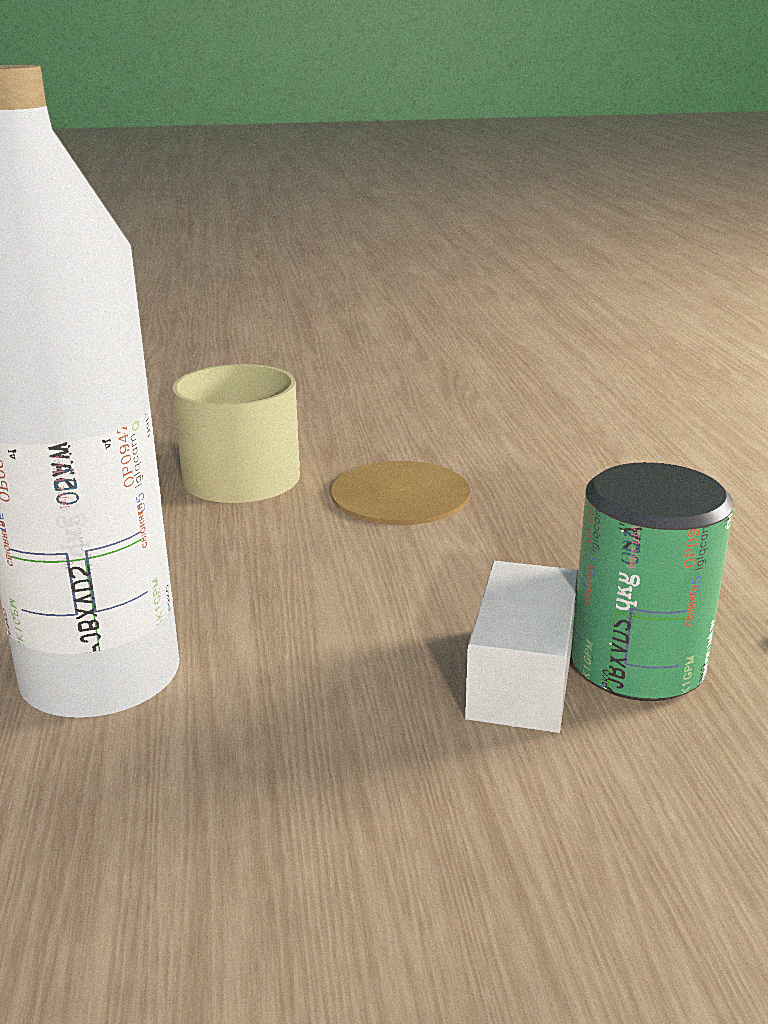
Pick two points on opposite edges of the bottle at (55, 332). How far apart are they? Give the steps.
Physical size: about 31.3 cm
Endpoints: (24, 65), (100, 715)
Apparent size = sqrt((100 - 24)^2 + (715 - 65)^2) = 654 px
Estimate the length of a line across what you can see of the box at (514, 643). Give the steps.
Physical size: about 5.0 cm
Endpoints: (470, 637), (570, 651)
Apparent size = sqrt((570 - 470)^2 + (651 - 637)^2) = 101 px
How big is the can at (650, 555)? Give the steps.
Physical size: about 12.7 cm
Endpoints: (627, 698), (665, 463)
Apparent size = sqrt((665 - 627)^2 + (698 - 463)^2) = 238 px
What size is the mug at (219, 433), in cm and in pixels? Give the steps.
Physical size: about 8.8 cm
Endpoints: (178, 436), (297, 430)
Apparent size = sqrt((297 - 178)^2 + (436 - 430)^2) = 119 px
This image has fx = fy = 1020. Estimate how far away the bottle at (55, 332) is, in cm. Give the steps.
Depth = focal length * physical size / apparent size = 1020 * 31.3 / 654 = 48.8 cm
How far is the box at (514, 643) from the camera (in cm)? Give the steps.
Depth = focal length * physical size / apparent size = 1020 * 5.0 / 101 = 50.5 cm
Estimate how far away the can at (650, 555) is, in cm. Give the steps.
Depth = focal length * physical size / apparent size = 1020 * 12.7 / 238 = 54.4 cm
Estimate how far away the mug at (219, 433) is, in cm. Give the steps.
Depth = focal length * physical size / apparent size = 1020 * 8.8 / 119 = 75.4 cm
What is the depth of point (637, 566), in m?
0.508
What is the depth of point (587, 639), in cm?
54.8
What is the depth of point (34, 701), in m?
0.542
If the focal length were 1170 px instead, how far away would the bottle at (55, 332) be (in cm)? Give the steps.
Depth = focal length * physical size / apparent size = 1170 * 31.3 / 654 = 56.0 cm
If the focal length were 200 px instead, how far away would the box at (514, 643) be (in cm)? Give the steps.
Depth = focal length * physical size / apparent size = 200 * 5.0 / 101 = 9.9 cm
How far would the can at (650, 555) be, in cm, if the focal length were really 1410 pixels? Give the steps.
Depth = focal length * physical size / apparent size = 1410 * 12.7 / 238 = 75.2 cm
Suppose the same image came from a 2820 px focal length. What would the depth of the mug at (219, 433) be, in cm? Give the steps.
Depth = focal length * physical size / apparent size = 2820 * 8.8 / 119 = 208.5 cm
